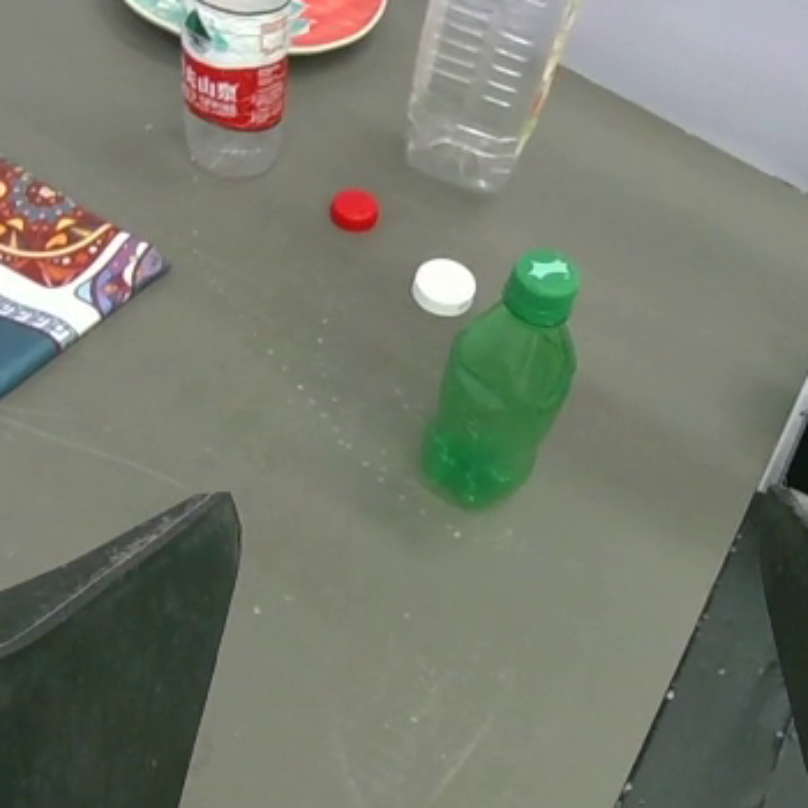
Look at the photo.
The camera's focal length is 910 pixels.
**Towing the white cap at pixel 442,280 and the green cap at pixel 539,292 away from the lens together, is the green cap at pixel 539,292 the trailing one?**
yes

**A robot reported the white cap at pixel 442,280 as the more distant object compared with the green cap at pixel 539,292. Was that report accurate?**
yes

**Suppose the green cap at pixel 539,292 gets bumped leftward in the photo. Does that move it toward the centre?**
yes

